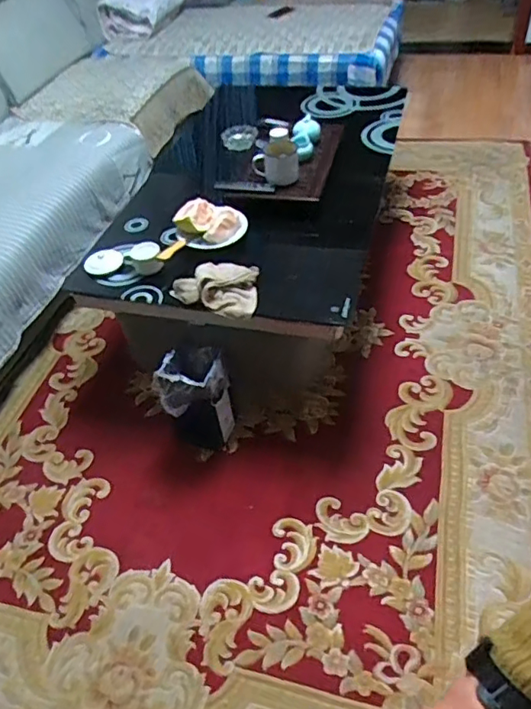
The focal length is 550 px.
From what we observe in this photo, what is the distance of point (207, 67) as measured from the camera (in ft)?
7.843

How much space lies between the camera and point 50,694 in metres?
1.179

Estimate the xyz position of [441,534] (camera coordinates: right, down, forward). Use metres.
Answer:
(0.437, 0.447, 1.362)

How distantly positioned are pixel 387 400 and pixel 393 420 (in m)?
0.080

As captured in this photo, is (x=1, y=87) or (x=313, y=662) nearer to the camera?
(x=313, y=662)

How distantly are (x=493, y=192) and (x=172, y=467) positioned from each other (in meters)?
1.808

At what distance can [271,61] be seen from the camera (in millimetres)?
2128

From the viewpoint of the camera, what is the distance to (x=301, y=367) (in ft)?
5.441

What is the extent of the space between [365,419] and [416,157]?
140.6 cm

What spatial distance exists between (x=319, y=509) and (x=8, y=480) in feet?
2.860

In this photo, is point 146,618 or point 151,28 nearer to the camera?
point 146,618

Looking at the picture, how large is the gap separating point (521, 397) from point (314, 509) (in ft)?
2.351

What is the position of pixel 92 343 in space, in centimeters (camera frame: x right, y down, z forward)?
(-58.3, -3.7, 184.8)

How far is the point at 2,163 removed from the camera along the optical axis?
1.906m

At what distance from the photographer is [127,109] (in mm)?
2043

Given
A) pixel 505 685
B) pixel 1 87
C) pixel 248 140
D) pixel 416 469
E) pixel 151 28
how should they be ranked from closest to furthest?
pixel 505 685, pixel 416 469, pixel 248 140, pixel 1 87, pixel 151 28

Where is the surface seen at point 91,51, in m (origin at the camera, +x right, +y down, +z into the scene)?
(-0.755, -1.315, 2.381)

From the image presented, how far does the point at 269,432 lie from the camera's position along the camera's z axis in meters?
1.571

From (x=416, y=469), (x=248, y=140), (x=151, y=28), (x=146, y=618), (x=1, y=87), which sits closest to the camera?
(x=146, y=618)

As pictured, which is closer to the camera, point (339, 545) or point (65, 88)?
point (339, 545)

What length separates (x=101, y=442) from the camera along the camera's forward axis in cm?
157.2

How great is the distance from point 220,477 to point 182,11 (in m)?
1.998

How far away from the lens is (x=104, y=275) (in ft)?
4.678
